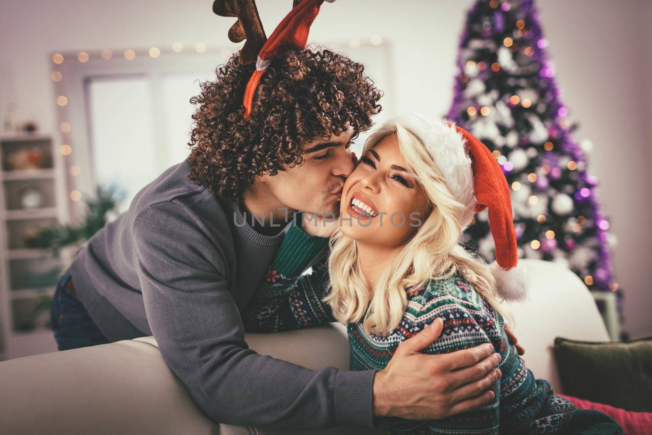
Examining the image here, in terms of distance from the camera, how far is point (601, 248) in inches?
133

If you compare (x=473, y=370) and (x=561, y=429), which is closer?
(x=473, y=370)

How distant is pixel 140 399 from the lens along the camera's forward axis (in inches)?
36.1

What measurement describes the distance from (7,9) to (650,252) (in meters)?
6.85

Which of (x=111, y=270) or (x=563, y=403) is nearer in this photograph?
(x=563, y=403)

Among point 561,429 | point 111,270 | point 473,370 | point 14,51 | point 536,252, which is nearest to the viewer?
point 473,370

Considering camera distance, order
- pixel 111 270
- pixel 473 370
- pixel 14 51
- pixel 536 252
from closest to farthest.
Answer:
pixel 473 370 < pixel 111 270 < pixel 536 252 < pixel 14 51

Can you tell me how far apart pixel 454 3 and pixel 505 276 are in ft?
13.8

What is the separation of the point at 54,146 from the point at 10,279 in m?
1.38

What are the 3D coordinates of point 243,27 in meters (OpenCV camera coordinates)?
(-0.21, -0.49, 1.18)

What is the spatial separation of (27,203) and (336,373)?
453 centimetres

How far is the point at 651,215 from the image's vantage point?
4.62 m

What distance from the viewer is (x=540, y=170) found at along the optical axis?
338 centimetres

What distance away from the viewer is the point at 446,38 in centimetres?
472

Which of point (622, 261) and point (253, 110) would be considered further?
point (622, 261)

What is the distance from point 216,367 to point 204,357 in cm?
4

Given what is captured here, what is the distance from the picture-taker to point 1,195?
171 inches

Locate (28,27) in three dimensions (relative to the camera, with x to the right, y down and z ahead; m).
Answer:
(-2.94, -1.88, 4.47)

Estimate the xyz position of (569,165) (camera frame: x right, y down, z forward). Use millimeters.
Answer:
(1811, -384, 3359)

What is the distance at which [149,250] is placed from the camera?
1.14 metres

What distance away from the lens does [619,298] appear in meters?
3.61

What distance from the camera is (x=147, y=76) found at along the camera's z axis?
15.6 feet

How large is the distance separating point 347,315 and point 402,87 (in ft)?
12.6
